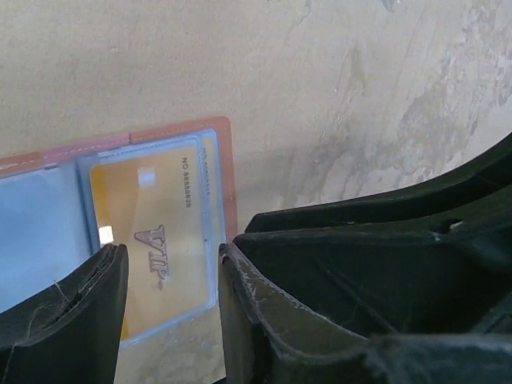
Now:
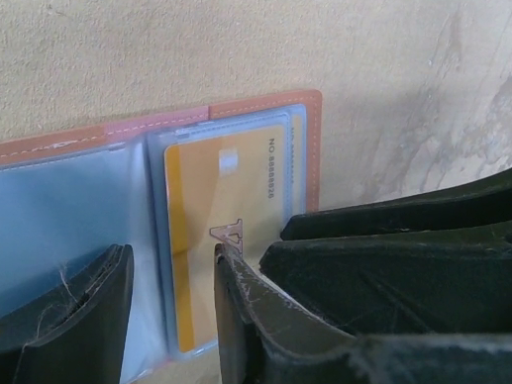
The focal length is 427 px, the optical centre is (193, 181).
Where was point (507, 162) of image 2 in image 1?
[425, 173]
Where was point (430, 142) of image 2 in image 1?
[344, 157]
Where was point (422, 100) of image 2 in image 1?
[331, 121]
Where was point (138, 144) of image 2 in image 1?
[70, 165]
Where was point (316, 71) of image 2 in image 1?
[226, 101]
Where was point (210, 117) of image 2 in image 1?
[131, 141]
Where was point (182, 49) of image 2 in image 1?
[104, 89]
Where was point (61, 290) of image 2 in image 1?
on the gripper
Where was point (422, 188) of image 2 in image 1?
[342, 196]
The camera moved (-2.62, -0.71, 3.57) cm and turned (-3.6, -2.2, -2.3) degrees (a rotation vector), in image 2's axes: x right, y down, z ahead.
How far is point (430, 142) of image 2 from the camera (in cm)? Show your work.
In image 1: (344, 157)
Lens distortion: small
Corrected for the turn = (344, 157) rotated by (3.6, 2.2, 2.3) degrees = (365, 136)
Shift in x = 365 − 430 = -65 px
Pixels from centre = 365 − 193 = 172 px
Depth = (focal length × move right − pixels from centre × move ahead) / shift = (427 × (-2.62) − 172 × 3.57) / (-65) = (-1118.74 − 614.04) / (-65) = -1732.78 / (-65) = 26.7 cm
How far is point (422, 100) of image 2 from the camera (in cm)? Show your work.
In image 1: (331, 121)
Lens distortion: small
Corrected for the turn = (331, 121) rotated by (3.6, 2.2, 2.3) degrees = (354, 98)
Shift in x = 354 − 422 = -68 px
Pixels from centre = 354 − 193 = 161 px
Depth = (focal length × move right − pixels from centre × move ahead) / shift = (427 × (-2.62) − 161 × 3.57) / (-68) = (-1118.74 − 574.77) / (-68) = -1693.51 / (-68) = 24.9 cm
